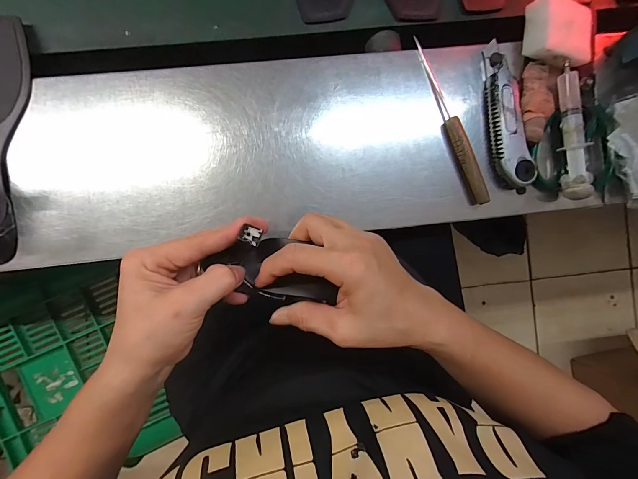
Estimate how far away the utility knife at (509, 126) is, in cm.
36.3
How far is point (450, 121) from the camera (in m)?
0.353
